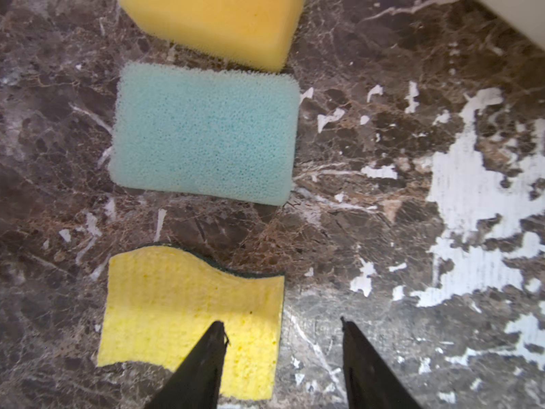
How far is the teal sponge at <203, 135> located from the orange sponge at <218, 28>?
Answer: approx. 2.4 inches
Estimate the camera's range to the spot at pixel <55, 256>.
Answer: approx. 7.0 inches
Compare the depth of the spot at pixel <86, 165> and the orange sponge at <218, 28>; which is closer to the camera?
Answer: the orange sponge at <218, 28>
